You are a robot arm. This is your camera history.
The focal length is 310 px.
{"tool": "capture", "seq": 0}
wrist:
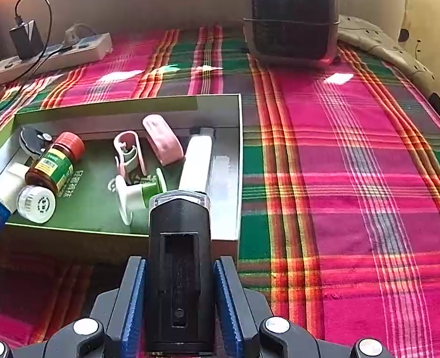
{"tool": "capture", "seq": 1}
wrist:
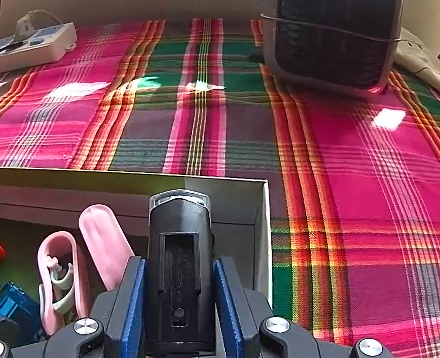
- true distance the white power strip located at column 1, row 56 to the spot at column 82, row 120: 20.8 cm.
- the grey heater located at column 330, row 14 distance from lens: 20.9 cm.
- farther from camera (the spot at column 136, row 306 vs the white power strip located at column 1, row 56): The white power strip located at column 1, row 56.
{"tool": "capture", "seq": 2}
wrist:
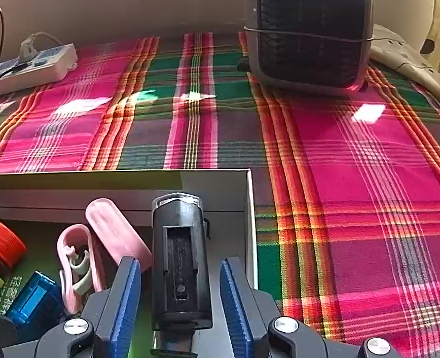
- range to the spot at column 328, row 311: 14.5 cm.
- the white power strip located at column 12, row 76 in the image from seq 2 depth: 33.5 cm.
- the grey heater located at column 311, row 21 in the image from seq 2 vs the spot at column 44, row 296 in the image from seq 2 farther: The grey heater located at column 311, row 21 in the image from seq 2.
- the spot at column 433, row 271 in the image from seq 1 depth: 14.7 cm.
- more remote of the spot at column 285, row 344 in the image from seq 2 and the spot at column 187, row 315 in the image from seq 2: The spot at column 187, row 315 in the image from seq 2.
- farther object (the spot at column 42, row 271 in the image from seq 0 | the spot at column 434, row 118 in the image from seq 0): The spot at column 434, row 118 in the image from seq 0.
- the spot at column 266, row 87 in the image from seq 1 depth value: 26.6 cm.
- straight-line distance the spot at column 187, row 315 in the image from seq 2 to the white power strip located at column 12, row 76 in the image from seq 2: 39.4 cm.
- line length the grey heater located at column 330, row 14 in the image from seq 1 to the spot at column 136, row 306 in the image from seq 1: 23.6 cm.
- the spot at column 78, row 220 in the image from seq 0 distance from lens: 21.5 cm.
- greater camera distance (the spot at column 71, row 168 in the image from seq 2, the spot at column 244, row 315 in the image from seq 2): The spot at column 71, row 168 in the image from seq 2.
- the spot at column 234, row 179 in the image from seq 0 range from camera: 23.8 cm.
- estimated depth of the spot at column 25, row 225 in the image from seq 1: 15.9 cm.
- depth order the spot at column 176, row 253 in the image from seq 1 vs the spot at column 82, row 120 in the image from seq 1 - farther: The spot at column 82, row 120 in the image from seq 1.
